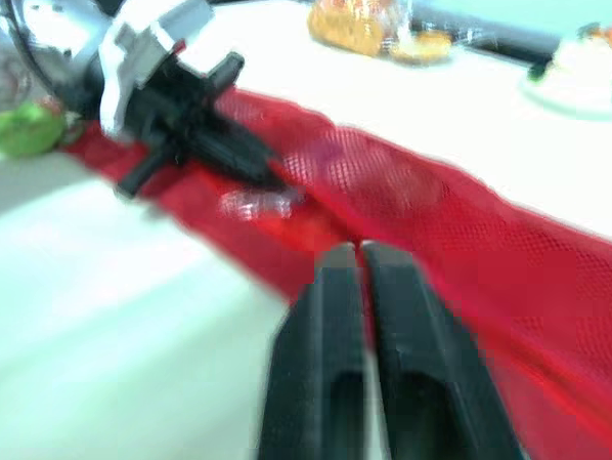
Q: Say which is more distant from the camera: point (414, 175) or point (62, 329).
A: point (414, 175)
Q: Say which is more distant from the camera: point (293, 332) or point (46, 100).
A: point (46, 100)
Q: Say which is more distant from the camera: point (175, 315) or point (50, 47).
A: point (50, 47)
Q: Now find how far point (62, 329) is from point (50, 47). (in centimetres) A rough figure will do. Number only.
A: 17
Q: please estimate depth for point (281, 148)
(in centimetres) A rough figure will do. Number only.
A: 29
